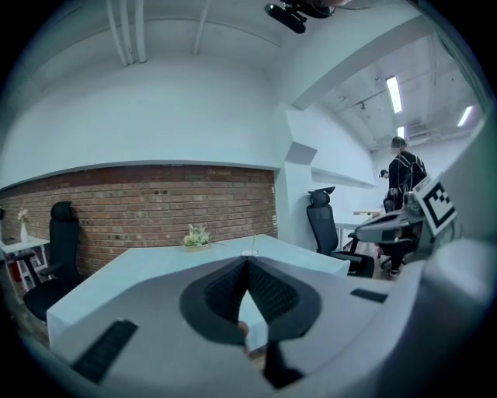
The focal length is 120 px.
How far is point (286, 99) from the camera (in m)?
1.077
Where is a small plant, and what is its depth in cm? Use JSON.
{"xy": [197, 236], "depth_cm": 77.1}
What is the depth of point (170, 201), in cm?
83.7
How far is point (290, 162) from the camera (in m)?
1.139
